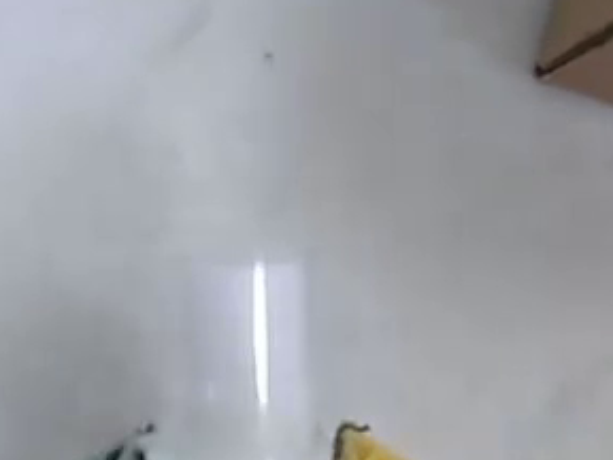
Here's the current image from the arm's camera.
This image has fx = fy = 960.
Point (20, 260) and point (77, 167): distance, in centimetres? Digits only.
1.7
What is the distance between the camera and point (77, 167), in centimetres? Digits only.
15.2
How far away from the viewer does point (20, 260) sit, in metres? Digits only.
0.149
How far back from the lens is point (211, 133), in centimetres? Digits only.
15.6
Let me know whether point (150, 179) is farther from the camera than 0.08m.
yes
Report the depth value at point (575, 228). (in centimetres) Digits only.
16.3
